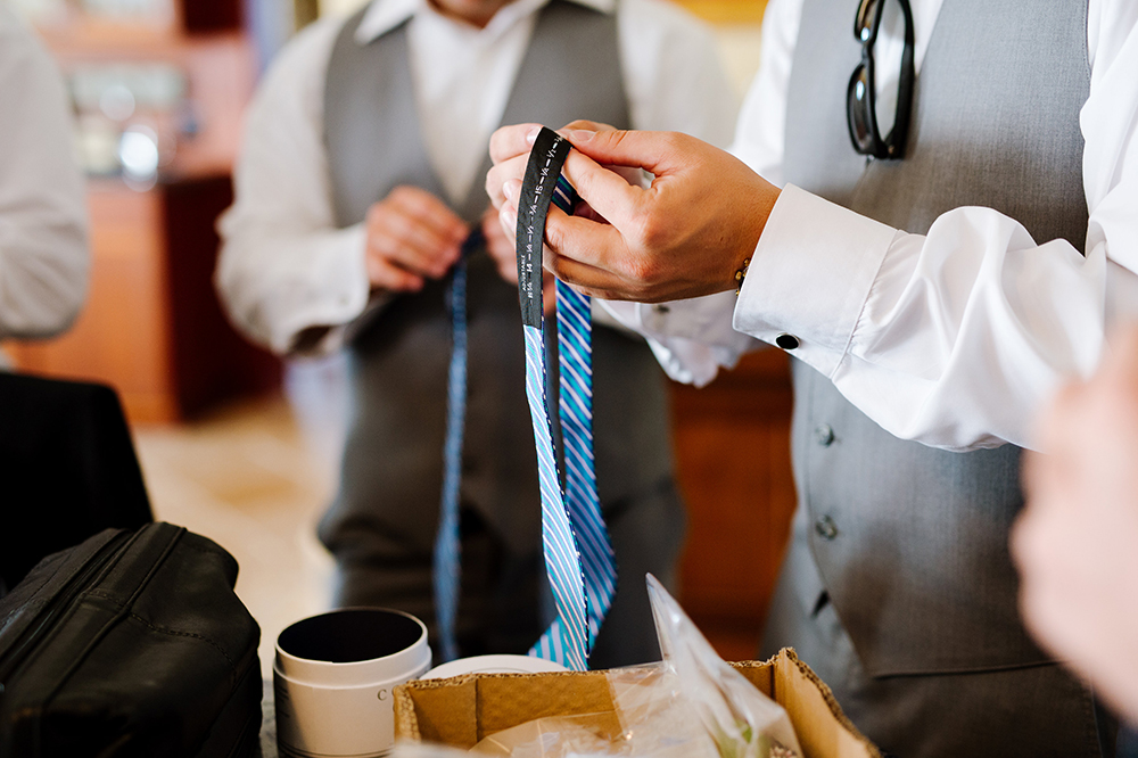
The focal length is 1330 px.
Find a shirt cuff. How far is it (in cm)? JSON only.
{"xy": [811, 278], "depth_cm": 67.6}
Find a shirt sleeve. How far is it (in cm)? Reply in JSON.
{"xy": [289, 214], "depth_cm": 121.1}
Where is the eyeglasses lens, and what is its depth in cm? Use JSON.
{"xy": [859, 108], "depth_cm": 79.4}
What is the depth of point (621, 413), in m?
1.149
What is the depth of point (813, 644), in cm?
88.1
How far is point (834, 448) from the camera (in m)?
0.842
